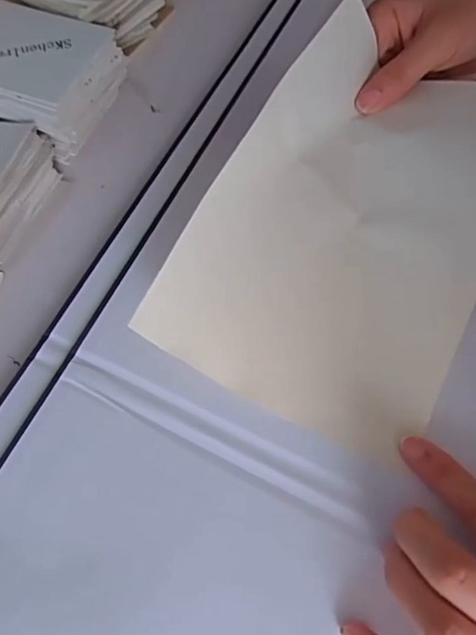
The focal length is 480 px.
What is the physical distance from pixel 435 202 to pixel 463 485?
15.0 cm

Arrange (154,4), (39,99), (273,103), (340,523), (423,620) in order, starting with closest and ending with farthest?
1. (423,620)
2. (340,523)
3. (273,103)
4. (39,99)
5. (154,4)

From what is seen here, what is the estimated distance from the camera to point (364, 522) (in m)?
0.236

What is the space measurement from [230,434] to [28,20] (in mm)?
319

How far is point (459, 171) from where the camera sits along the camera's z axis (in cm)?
28.8

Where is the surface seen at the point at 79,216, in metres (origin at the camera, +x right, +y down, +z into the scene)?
(-0.113, -0.072, 0.329)

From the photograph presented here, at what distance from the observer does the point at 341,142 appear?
301 mm

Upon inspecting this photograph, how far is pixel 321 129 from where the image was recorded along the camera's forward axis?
29.7cm

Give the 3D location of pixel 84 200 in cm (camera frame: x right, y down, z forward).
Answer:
(-11.0, -8.3, 33.1)

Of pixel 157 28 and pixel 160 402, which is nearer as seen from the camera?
pixel 160 402

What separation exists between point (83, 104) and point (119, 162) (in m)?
0.047

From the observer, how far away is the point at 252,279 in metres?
0.256

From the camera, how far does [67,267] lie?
313 millimetres

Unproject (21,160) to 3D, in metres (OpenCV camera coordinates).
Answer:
(-0.139, -0.100, 0.291)

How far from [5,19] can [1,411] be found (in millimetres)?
278

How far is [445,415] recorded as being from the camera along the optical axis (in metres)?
0.254

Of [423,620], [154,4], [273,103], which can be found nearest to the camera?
[423,620]

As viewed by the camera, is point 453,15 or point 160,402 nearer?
point 160,402

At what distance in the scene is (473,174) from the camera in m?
0.285

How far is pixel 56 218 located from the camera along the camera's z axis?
323 mm

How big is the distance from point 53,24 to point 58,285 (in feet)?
0.610

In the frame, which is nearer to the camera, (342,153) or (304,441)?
(304,441)

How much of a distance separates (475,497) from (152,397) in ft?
0.508
